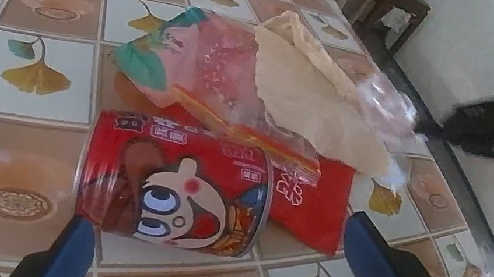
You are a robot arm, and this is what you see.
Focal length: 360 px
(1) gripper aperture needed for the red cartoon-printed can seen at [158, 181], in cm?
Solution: 6.0
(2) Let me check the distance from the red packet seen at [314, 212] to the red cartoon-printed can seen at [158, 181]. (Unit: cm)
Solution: 14.5
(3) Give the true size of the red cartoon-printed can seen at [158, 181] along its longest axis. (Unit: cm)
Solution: 9.0
